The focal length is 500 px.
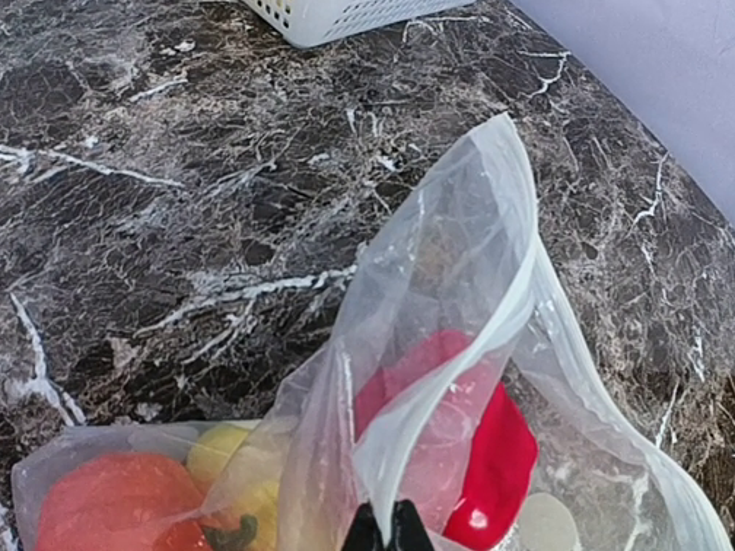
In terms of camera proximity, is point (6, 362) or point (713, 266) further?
point (713, 266)

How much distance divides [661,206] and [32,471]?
0.531 metres

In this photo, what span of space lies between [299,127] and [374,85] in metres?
0.084

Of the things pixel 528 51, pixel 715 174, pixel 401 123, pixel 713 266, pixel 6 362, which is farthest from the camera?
pixel 715 174

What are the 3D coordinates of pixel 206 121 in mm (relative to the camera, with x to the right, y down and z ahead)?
(-97, -92, 280)

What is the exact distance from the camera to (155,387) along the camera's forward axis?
7.83 inches

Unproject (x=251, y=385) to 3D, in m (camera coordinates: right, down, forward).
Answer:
(-0.052, 0.049, 0.216)

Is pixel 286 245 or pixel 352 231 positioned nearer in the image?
pixel 286 245

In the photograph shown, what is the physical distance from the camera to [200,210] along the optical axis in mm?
250

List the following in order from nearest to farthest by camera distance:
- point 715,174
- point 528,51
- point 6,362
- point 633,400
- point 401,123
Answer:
point 6,362 → point 633,400 → point 401,123 → point 528,51 → point 715,174

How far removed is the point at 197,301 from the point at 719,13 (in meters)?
0.636

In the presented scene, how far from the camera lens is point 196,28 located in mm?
319

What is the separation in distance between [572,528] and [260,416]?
182 millimetres

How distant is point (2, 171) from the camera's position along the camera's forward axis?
214 mm

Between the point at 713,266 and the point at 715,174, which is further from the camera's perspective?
the point at 715,174

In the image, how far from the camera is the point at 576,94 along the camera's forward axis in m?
0.484

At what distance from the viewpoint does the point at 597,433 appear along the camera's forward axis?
269mm

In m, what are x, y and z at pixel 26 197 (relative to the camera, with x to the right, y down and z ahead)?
(-0.175, -0.038, 0.214)

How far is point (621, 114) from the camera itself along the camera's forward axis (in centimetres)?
50.9

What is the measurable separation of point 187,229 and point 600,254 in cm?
29.3

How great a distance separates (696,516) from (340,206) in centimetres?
28.9

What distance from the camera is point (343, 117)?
324 mm

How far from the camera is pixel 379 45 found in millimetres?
387
